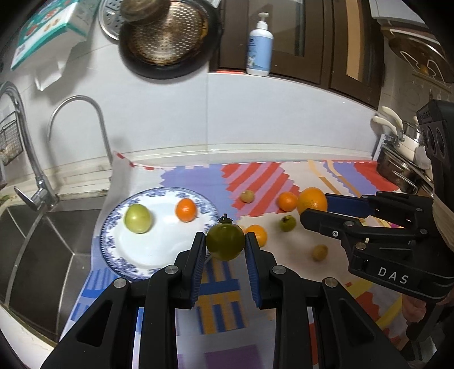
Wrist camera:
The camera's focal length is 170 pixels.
To drop the pale green fruit located at [138, 217] out of the shot soonest, which way should the camera pan, right or left? -> right
If the camera were level and pointing due south, would the pale green fruit located at [138, 217] be toward the east or west? -> east
